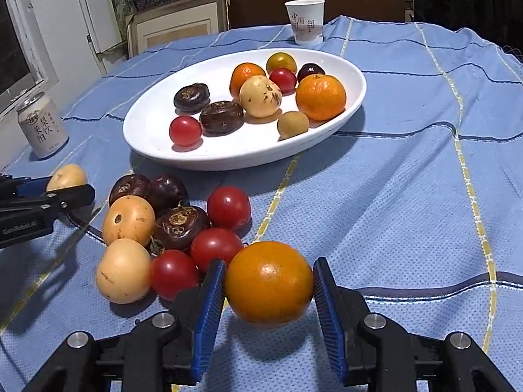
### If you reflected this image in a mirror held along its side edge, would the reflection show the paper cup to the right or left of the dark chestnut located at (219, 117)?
left

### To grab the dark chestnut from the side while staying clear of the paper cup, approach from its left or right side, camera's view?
left

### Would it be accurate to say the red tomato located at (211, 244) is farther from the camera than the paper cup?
no

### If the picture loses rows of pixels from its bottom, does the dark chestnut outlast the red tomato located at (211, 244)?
yes

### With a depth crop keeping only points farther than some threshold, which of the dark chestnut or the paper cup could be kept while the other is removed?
the paper cup

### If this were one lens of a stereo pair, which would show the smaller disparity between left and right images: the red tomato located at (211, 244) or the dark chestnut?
the dark chestnut

